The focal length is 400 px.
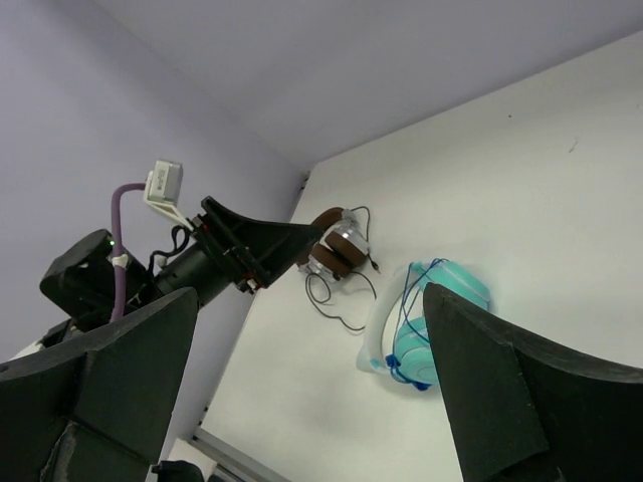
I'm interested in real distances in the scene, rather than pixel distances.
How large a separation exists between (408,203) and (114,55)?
2.324 feet

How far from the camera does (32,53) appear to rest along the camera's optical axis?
755 millimetres

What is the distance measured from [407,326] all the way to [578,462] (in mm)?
408

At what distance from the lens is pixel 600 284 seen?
405 mm

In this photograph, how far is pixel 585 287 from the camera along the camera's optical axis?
415 mm

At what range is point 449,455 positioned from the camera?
1.394 feet

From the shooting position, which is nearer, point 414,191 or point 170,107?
point 414,191

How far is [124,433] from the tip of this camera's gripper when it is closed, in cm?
7.4

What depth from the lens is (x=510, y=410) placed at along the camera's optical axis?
8.2 cm

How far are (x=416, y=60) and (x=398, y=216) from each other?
283 mm

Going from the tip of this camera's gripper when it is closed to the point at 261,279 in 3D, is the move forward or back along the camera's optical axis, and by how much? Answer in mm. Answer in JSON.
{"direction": "forward", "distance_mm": 224}

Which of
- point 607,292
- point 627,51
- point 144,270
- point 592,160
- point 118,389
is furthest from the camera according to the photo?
point 627,51

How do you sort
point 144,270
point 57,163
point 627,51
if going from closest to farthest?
point 144,270, point 627,51, point 57,163

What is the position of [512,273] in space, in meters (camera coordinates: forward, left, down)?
(0.485, -0.233, 0.037)

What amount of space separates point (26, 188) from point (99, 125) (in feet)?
0.628

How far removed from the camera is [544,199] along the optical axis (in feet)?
1.668

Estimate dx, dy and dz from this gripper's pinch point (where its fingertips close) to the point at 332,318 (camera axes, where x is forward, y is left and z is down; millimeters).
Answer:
(538, -20, 110)

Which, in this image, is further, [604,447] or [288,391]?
[288,391]

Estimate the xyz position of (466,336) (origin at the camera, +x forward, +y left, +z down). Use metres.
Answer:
(0.107, -0.039, 0.025)

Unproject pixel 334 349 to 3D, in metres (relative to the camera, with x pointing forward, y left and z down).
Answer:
(0.644, -0.017, 0.172)

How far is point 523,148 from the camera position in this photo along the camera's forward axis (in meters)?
0.578

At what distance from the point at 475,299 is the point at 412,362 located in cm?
10.0

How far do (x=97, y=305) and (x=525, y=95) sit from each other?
66.5cm

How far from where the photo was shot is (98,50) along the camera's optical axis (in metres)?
0.834

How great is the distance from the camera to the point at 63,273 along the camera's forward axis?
1.052 ft

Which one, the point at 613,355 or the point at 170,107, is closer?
the point at 613,355

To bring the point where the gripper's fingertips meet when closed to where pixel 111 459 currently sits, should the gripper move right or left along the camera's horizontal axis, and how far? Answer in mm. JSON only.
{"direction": "left", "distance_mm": 44}
